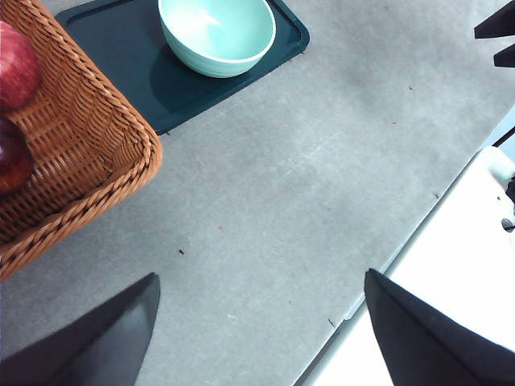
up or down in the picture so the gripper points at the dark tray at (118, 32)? up
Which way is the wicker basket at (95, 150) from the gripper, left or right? left
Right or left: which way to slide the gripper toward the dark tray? left
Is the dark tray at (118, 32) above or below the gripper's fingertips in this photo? above
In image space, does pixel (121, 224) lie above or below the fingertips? above
